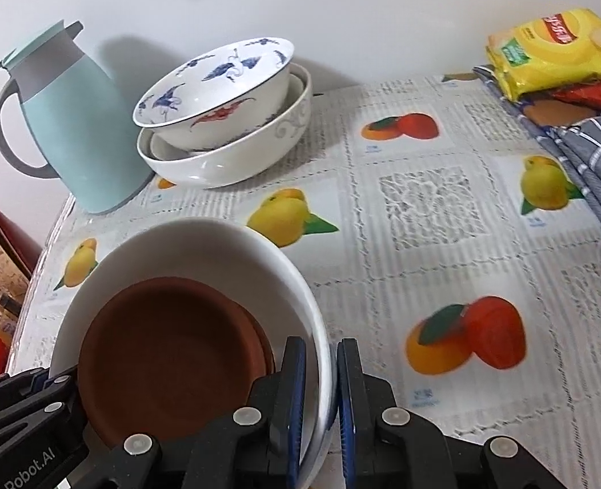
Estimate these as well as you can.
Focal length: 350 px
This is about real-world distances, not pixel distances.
distance from pixel (169, 151) to pixel (195, 235) is roughly 25.1 cm
Between pixel (94, 458) and pixel (497, 311), the object deeper in the scene is pixel (497, 311).
Relative to pixel (195, 235), pixel (169, 151) is further back by 21.1 cm.
The distance from the camera to pixel (124, 20) is 34.4 cm.
The image puts pixel (444, 24) at a depth of 37.1 cm.
Seen from the camera, pixel (69, 369) lies at a depth of 11.6 cm.
The distance separating pixel (94, 458) and pixel (444, 24) is roughly 53.2 cm.
